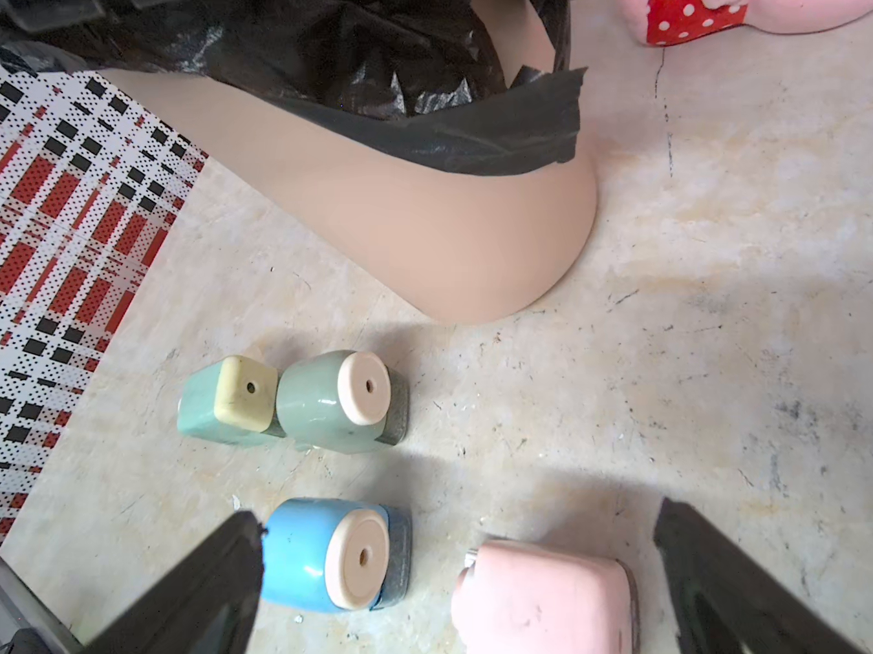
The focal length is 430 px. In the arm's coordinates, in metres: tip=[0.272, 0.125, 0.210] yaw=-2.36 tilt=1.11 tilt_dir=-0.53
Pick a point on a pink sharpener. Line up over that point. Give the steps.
Pink sharpener: pixel (542, 612)
Spot straight below the gripper: (589, 574)
Offset right in the picture: about -0.023 m
Offset up in the picture: about -0.013 m
Picture right, in the arm's axes = (cos(yaw), sin(yaw)) = (cos(-2.36), sin(-2.36)) = (-0.710, -0.704)
Picture up, in the arm's axes = (-sin(yaw), cos(yaw)) = (0.704, -0.710)
Move = offset right * picture right + offset up * picture up = -0.023 * (-0.710, -0.704) + (-0.013) * (0.704, -0.710) = (0.007, 0.025) m
Goal = tip + move = (0.272, 0.125) + (0.007, 0.025) = (0.279, 0.150) m
Length of the move = sqrt(0.007^2 + 0.025^2) = 0.026 m
Lined up before moving (within 0.02 m)? 0.026 >= 0.02, so no
